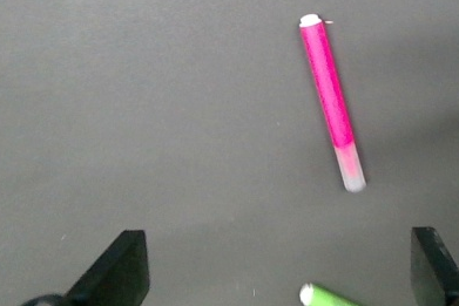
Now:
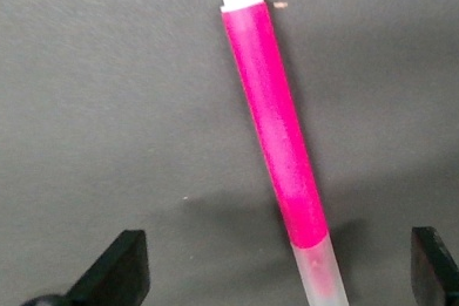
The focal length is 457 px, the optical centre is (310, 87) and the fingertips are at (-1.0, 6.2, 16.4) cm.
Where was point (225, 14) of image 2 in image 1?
[302, 28]
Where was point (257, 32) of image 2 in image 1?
[321, 40]
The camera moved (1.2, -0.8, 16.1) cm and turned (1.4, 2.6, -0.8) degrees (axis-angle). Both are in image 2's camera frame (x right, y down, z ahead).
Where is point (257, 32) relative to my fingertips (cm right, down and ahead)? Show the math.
In image 1: (321, 40)
Lens distortion: small
Without the rotation = (321, 40) rotated by (-1.4, -2.6, 0.8) degrees = (301, 51)
Disparity in x = 301 − 257 = 44 px
Pixels from centre = 301 − 310 = -9 px
Depth = (focal length × move right − pixels from centre × move ahead) ÷ disparity = (457 × 1.2 − (-9) × 16.1) ÷ 44 = (548.4 − (-144.9)) ÷ 44 = 693.3 ÷ 44 = 15.8 cm
Right of the camera = (x − centre x) × depth ÷ focal length = (257 − 310) × 15.8 ÷ 457 = -1.8 cm
Down from the camera = (y − centre y) × depth ÷ focal length = (32 − 87) × 15.8 ÷ 457 = -1.9 cm
Offset = (right, down, depth) − fingertips = (-1.8, -1.9, 15.8) − (-1.0, 6.2, 16.4) = (-0.8, -8.1, -0.6) cm
Between the fingers? no
